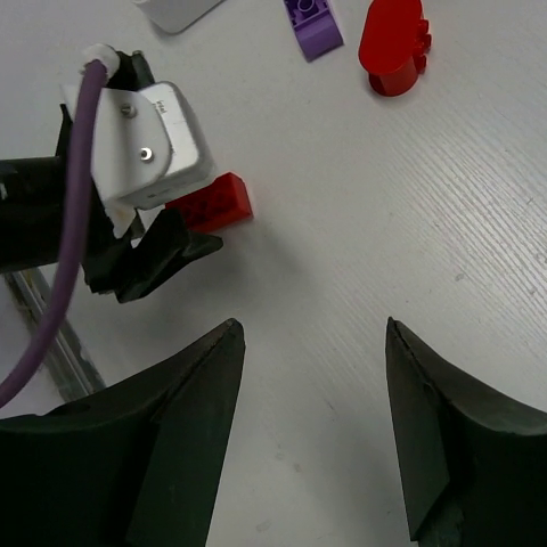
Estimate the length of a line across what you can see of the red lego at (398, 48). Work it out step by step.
True size ≈ 4.9 cm
Edge pixels: (359, 48), (429, 48)
Size in the image = 429 − 359 = 70 px
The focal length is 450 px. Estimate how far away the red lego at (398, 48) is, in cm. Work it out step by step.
Depth = focal length × true size / size in the image = 450 × 4.9 / 70 = 31.5 cm
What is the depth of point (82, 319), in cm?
40.4
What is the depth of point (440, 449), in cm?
7.6
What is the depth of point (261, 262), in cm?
35.2
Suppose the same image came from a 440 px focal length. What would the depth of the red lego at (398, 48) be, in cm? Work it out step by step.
Depth = focal length × true size / size in the image = 440 × 4.9 / 70 = 30.8 cm
